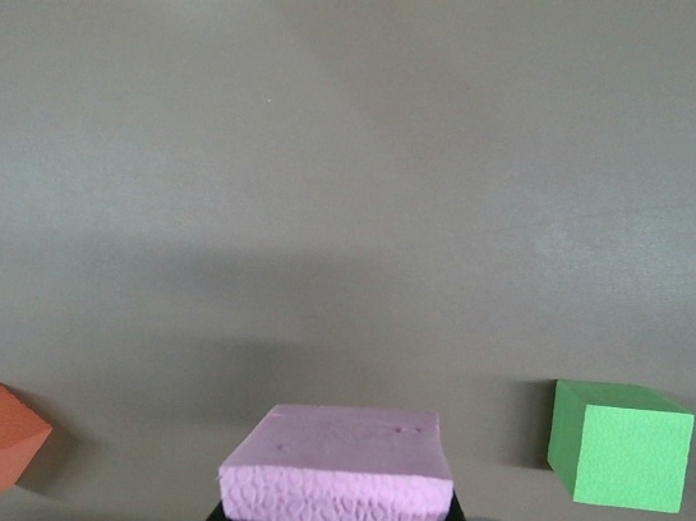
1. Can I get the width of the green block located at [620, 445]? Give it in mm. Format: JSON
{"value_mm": 83}
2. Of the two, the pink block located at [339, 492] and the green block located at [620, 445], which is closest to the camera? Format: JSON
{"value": "pink block"}
